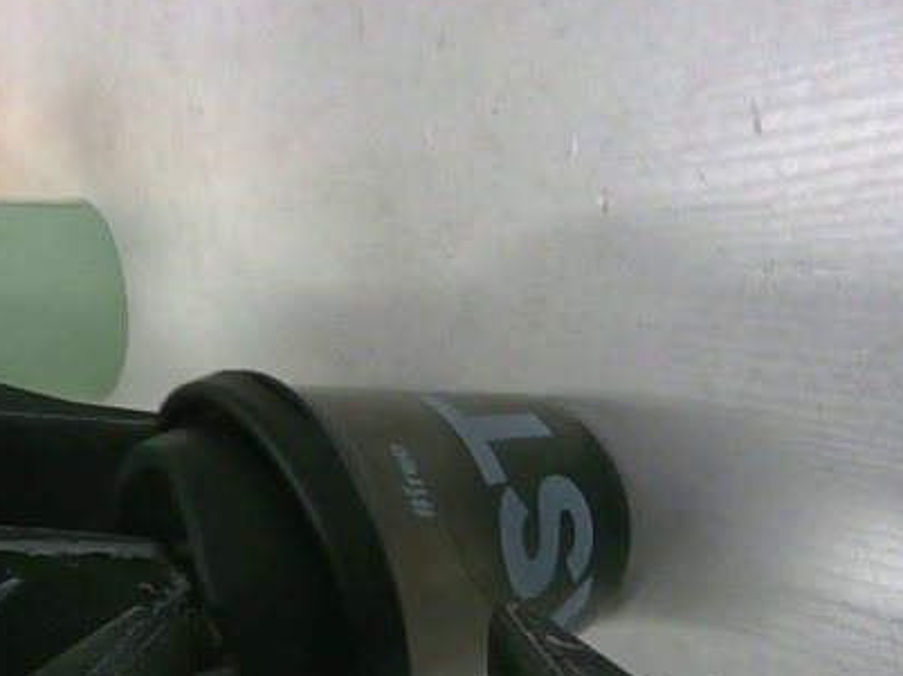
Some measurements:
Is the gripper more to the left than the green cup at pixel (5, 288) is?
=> no
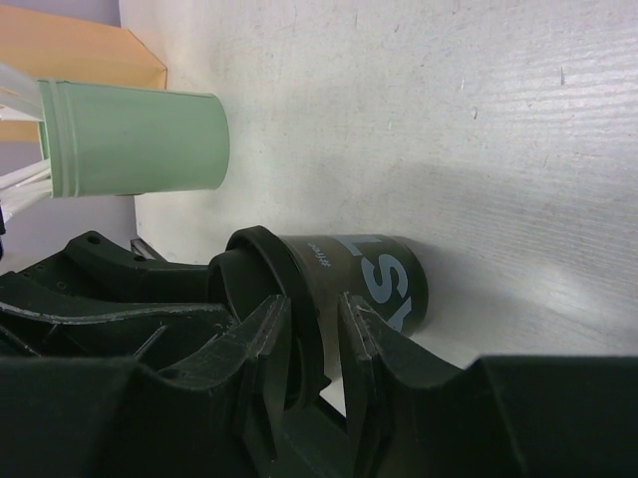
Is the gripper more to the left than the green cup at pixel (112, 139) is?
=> no
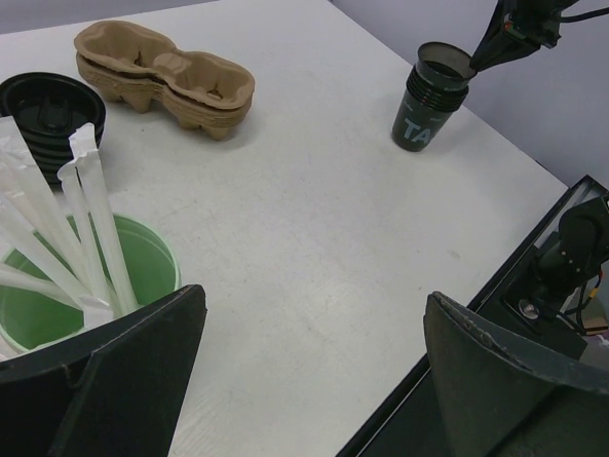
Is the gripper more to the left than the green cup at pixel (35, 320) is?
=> no
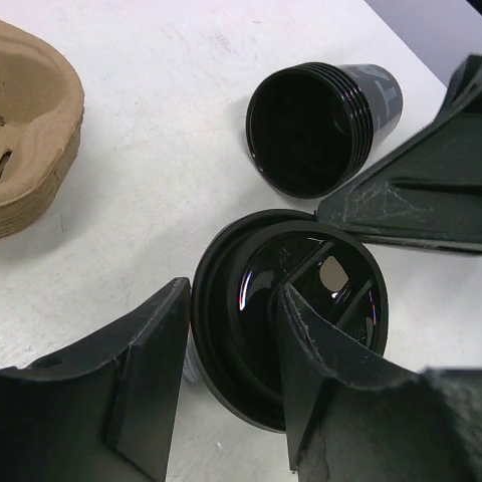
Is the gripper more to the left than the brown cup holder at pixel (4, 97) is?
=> no
